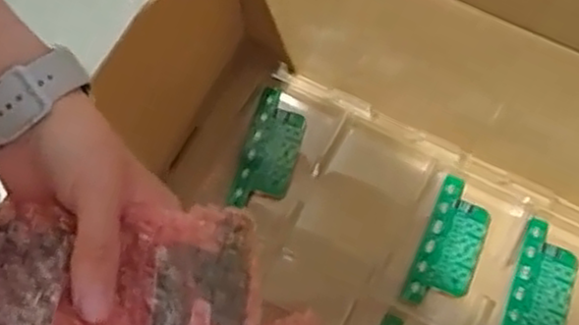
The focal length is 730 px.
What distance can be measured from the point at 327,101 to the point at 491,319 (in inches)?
10.72

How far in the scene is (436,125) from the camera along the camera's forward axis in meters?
0.748

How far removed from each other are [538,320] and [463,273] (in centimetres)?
7.8

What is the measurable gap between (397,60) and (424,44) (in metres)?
0.049

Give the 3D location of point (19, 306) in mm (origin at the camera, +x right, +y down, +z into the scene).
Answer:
(-109, 58, 292)

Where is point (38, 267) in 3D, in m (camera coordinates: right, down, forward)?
(-0.106, 0.044, 0.307)

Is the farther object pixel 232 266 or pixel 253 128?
pixel 253 128

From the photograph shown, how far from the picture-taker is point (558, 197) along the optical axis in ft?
2.382

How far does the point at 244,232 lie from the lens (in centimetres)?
35.0

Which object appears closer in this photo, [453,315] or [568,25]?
[568,25]

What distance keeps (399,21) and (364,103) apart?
0.158 metres

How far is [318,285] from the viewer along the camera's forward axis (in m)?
0.709

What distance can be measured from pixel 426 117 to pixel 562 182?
144mm

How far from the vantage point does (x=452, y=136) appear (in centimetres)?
74.7

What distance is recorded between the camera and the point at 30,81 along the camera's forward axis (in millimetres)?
324

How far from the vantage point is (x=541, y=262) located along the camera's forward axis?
706 millimetres

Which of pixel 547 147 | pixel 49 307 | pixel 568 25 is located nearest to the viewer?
pixel 49 307

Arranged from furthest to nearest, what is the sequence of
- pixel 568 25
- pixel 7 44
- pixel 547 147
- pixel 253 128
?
pixel 253 128 > pixel 547 147 > pixel 568 25 > pixel 7 44

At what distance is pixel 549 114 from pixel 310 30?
234 mm

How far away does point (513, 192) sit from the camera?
74.1 cm

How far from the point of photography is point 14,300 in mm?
294

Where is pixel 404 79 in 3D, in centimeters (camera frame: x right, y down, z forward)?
(11.0, -8.0, 71.0)

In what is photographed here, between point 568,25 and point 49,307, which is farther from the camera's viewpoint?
point 568,25
